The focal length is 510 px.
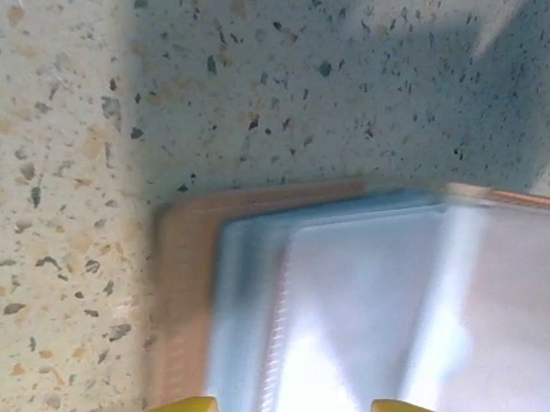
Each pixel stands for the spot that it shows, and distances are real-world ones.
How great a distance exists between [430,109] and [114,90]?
0.097m

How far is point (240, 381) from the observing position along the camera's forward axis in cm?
11.4

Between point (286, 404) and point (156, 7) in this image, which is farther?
point (286, 404)

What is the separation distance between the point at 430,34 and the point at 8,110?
4.24 inches

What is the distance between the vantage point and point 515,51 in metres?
0.176

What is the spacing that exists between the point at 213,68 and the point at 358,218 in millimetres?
52

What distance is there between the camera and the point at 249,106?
10.2 cm

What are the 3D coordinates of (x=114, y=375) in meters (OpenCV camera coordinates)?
(-0.031, 0.033, 0.097)

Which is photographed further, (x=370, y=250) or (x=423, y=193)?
(x=423, y=193)

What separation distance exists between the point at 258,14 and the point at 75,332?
6.7cm

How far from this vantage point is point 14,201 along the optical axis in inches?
3.01

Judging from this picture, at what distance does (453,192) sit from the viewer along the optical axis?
0.548 feet

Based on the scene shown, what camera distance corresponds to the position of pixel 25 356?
84 millimetres

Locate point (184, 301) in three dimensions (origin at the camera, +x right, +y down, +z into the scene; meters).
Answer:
(-0.019, 0.020, 0.104)

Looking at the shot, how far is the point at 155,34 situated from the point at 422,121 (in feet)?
0.289

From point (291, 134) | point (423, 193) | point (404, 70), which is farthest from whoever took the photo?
point (423, 193)

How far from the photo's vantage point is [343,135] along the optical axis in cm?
12.4

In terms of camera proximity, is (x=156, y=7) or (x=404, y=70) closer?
(x=156, y=7)

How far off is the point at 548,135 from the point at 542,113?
1.6 cm

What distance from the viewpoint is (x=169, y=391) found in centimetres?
10.7

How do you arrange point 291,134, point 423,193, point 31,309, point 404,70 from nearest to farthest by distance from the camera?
1. point 31,309
2. point 291,134
3. point 404,70
4. point 423,193

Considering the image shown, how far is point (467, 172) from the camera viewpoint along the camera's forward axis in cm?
17.7

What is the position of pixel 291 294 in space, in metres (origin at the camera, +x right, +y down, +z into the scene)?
(0.004, 0.020, 0.113)
